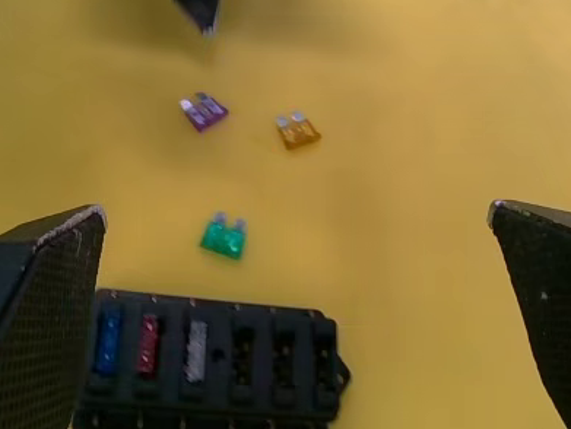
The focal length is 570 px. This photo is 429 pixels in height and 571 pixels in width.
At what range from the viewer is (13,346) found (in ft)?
0.211

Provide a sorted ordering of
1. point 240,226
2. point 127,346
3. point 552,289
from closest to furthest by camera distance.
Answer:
1. point 552,289
2. point 127,346
3. point 240,226

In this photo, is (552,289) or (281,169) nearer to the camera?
(552,289)

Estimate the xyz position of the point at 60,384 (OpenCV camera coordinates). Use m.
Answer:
(-0.031, 0.024, 0.080)

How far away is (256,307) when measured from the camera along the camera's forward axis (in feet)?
0.732

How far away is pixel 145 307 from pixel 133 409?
0.034m

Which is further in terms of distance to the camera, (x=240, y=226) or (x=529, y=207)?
(x=240, y=226)

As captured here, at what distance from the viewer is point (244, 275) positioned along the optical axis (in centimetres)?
24.6

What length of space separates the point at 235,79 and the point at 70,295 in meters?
0.218

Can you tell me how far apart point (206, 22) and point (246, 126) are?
0.187ft

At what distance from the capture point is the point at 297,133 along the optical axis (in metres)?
0.280

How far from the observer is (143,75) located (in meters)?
0.272

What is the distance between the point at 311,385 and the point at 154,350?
0.056 m

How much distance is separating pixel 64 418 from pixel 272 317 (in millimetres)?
132

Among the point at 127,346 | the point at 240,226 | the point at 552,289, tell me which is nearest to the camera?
the point at 552,289

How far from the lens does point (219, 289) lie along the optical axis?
0.240 m

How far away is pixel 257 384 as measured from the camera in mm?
199

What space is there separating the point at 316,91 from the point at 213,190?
0.084m

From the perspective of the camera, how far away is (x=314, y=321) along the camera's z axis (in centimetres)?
21.3

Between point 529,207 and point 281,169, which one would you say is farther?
point 281,169

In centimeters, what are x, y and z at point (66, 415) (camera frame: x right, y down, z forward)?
(-3.2, 2.9, 8.3)

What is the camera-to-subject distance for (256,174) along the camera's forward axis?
0.882 feet

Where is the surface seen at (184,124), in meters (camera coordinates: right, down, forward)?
(-0.048, -0.043, 0.268)
